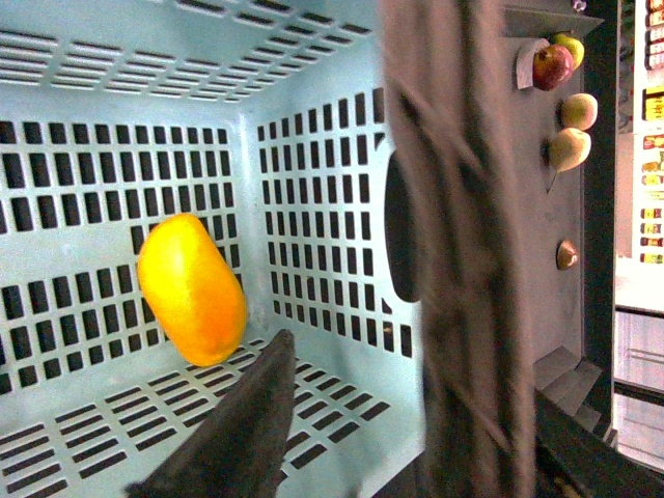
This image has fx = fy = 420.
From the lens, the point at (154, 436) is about 10.0 inches away.
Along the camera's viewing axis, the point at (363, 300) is 12.4 inches out.
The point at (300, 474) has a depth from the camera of 8.9 inches.
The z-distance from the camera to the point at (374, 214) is 11.6 inches.
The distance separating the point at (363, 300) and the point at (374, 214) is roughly 2.6 inches.
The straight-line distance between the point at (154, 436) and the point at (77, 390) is 2.9 inches.
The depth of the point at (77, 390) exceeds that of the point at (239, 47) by 1.6 inches.
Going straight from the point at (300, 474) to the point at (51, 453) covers 6.0 inches.
